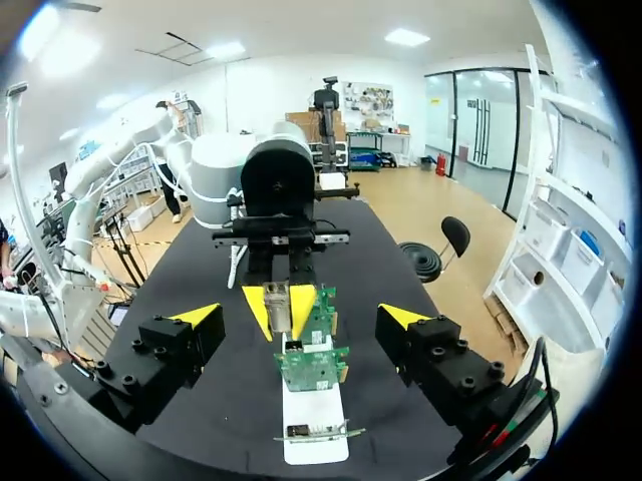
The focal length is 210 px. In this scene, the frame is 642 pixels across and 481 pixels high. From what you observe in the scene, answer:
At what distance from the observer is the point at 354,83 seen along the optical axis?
3226 millimetres

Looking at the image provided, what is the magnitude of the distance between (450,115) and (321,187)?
3285mm

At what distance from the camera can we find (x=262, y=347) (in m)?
0.308

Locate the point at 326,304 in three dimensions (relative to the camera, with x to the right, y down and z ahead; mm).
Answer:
(22, 82, 237)

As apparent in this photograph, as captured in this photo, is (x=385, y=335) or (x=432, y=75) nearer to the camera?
(x=385, y=335)

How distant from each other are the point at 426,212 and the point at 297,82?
3.131 metres

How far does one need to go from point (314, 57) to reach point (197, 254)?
410.1cm

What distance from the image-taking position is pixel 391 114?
3565 millimetres

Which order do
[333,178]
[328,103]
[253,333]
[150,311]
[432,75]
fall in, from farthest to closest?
[432,75]
[333,178]
[328,103]
[150,311]
[253,333]

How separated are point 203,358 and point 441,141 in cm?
486.4

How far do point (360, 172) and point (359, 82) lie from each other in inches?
73.06

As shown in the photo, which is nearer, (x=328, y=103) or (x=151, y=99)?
(x=328, y=103)

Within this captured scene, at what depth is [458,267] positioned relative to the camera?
141.2 cm

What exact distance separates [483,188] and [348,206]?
3.620 m

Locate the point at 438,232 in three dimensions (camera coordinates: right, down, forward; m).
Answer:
(1.323, -0.006, 1.847)

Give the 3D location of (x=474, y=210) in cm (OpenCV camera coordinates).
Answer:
(227.2, -30.9, 220.7)

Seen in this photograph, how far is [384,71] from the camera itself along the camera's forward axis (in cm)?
308.6

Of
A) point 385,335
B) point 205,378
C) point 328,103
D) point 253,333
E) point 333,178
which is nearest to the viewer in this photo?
point 385,335

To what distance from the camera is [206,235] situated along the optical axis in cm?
62.4

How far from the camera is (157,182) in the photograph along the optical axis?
359.7cm

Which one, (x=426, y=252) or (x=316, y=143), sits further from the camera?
(x=316, y=143)

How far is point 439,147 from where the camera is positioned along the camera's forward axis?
3.594 metres

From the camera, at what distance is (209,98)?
10.260 ft
